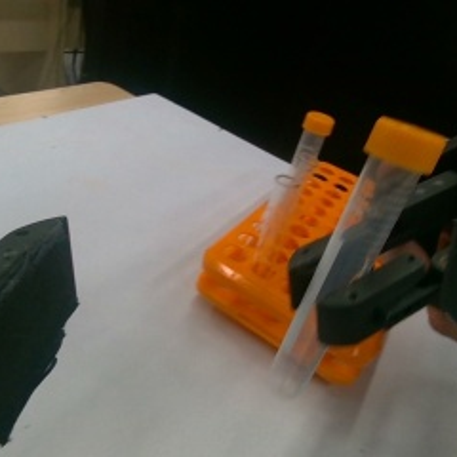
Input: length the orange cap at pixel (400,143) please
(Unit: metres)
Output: Approx. 0.020 m
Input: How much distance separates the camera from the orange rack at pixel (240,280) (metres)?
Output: Approx. 0.270 m
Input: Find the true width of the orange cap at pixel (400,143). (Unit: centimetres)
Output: Approx. 1.1 cm
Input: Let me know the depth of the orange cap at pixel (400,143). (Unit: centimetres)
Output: Approx. 12.0 cm
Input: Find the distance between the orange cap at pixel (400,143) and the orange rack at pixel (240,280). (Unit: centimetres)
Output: Approx. 16.5 cm
